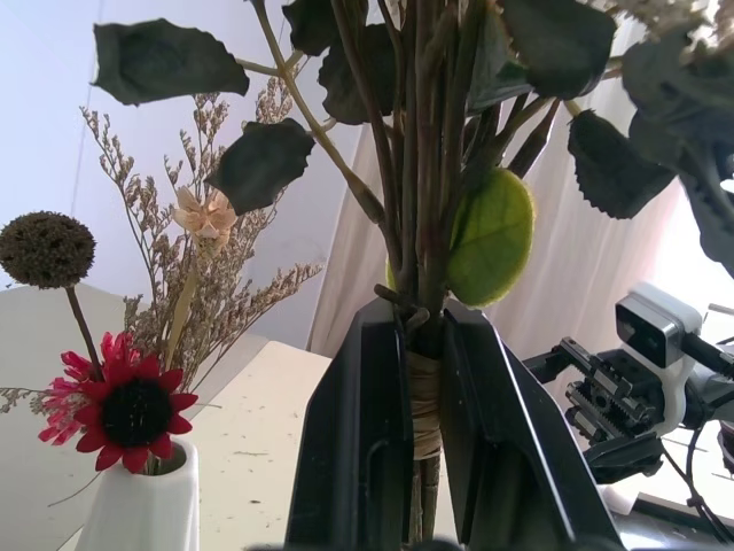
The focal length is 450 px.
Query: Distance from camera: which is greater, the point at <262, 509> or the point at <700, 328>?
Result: the point at <262, 509>
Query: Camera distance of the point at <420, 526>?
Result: 105 millimeters
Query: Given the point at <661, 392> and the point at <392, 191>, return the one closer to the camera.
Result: the point at <392, 191>
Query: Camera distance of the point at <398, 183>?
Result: 86 millimeters
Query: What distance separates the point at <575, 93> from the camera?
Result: 69 millimeters
